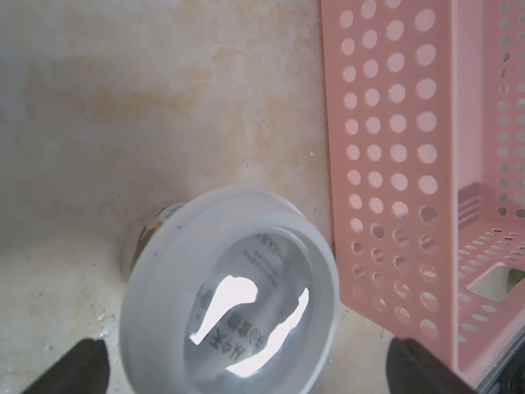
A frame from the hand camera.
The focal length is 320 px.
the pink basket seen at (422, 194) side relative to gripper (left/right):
right
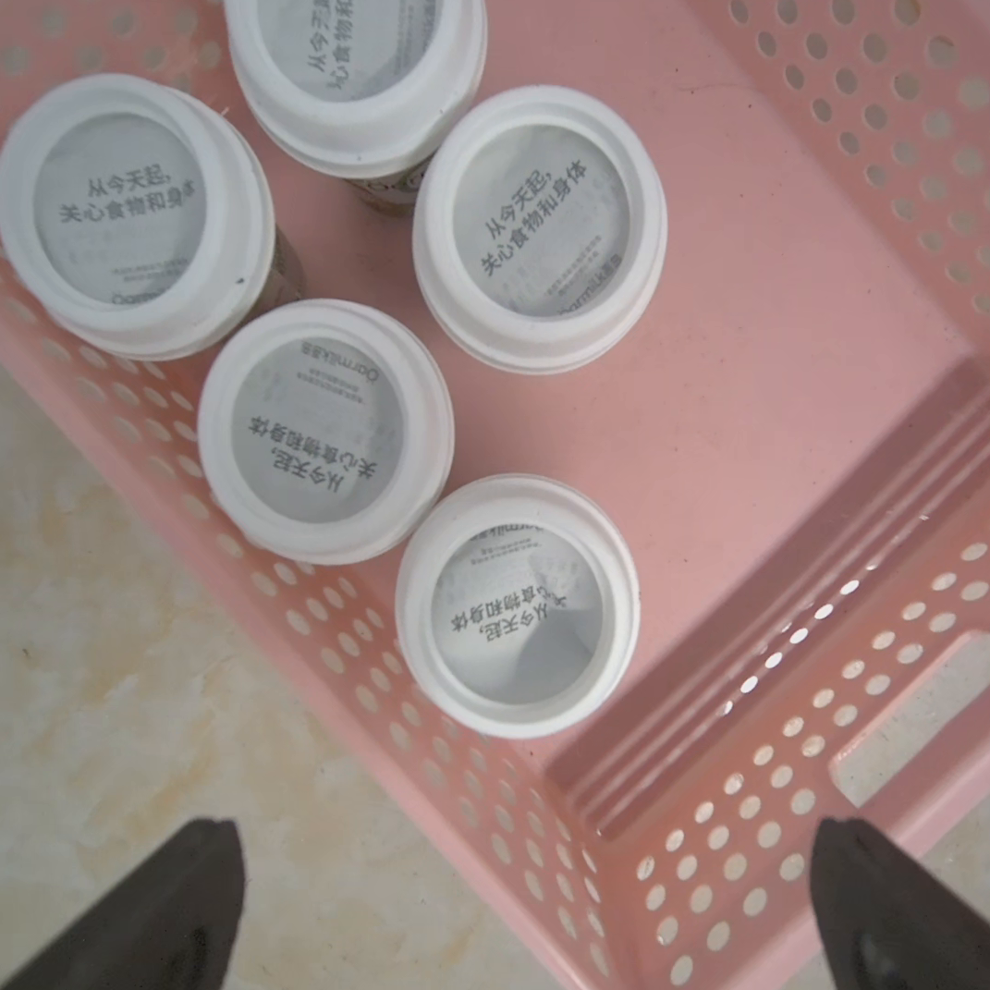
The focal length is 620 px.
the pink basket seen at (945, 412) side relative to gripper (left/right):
right
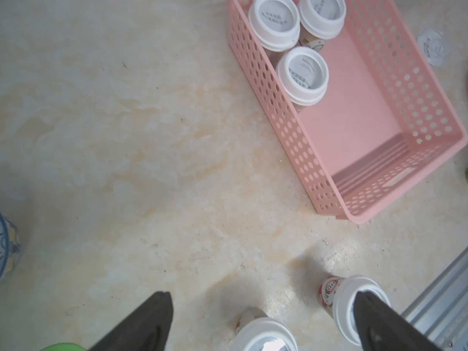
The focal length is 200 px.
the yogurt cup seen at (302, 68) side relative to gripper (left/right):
right
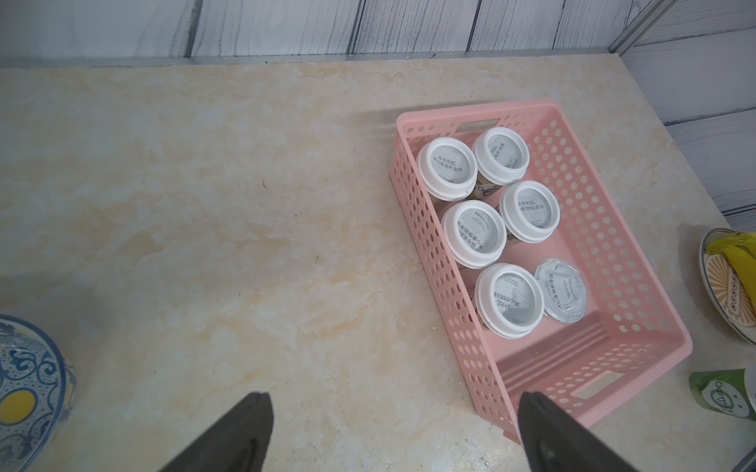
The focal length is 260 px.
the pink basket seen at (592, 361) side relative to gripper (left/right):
right
